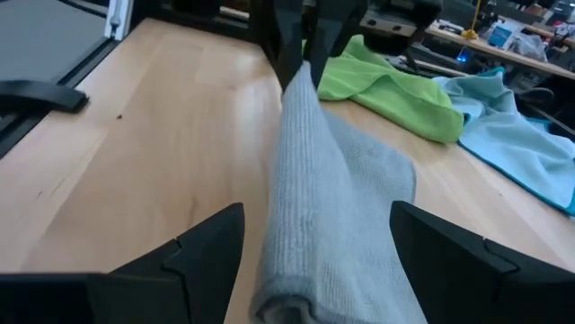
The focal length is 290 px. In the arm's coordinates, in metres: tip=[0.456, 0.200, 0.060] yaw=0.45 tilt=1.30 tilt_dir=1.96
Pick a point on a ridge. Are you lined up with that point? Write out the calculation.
Ridge: pixel (301, 180)
Where the gripper would land if it went straight down: (317, 212)
Gap right in the picture ≈ -0.007 m
Gap up in the picture ≈ 0.010 m
Picture right, in the arm's axes = (cos(yaw), sin(yaw)) = (cos(0.45), sin(0.45)) = (0.900, 0.435)
Picture up, in the arm's axes = (-sin(yaw), cos(yaw)) = (-0.435, 0.900)
Move = gap right × picture right + gap up × picture up = -0.007 × (0.900, 0.435) + 0.010 × (-0.435, 0.900) = (-0.011, 0.006) m
Target = tip + move = (0.456, 0.200) + (-0.011, 0.006) = (0.445, 0.206) m
Distance to move = √((-0.011)² + 0.006²) = 0.013 m
Lined up (within 0.02 m)? 0.013 < 0.02, so yes
